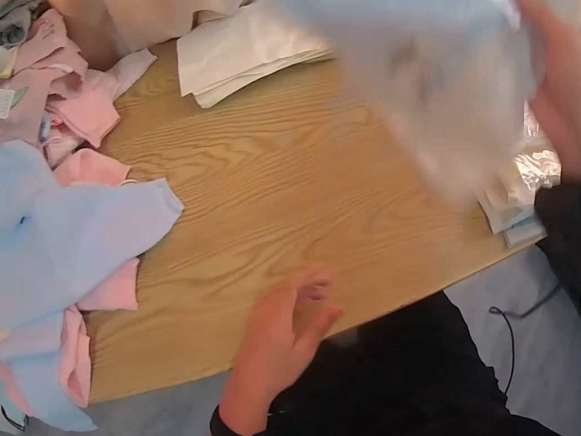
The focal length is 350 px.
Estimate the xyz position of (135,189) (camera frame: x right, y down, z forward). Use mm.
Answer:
(-216, -36, 441)

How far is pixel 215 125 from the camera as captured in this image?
498 millimetres

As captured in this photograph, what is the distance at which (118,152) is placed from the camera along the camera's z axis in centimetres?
50.6

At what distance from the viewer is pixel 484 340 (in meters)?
1.004

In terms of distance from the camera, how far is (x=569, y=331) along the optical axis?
911mm

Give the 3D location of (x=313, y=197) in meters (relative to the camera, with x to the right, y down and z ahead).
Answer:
(0.030, -0.026, 0.438)

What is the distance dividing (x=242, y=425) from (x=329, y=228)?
25.3 centimetres

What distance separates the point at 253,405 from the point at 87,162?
401mm

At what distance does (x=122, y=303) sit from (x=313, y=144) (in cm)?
33.8

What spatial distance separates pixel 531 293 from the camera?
1.065 meters

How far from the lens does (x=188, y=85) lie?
0.494m

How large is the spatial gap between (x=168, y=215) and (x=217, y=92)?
0.655 ft

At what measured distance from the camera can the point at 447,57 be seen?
0.167 m

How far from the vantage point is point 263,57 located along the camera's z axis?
48.9 centimetres

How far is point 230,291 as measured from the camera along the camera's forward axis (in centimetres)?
40.8

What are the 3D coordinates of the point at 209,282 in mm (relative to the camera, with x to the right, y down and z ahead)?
(-102, 79, 411)
